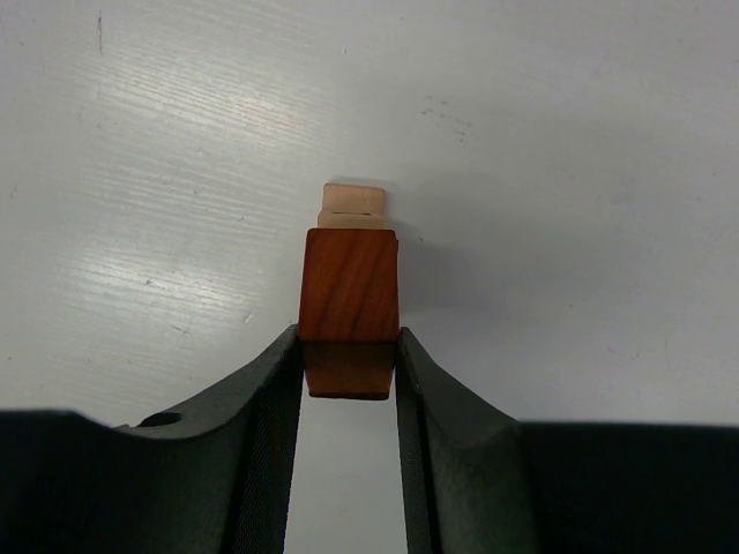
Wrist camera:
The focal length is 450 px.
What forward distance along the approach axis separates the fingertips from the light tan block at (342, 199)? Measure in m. Still 0.093 meters.
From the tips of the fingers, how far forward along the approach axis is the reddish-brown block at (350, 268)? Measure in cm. About 1.4 centimeters along the axis.
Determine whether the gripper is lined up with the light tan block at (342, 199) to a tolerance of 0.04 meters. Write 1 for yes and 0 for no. 1
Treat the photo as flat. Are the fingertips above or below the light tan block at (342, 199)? The fingertips appear below the light tan block at (342, 199) in the photo.
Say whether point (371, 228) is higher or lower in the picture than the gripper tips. In the picture, point (371, 228) appears higher than the gripper tips.
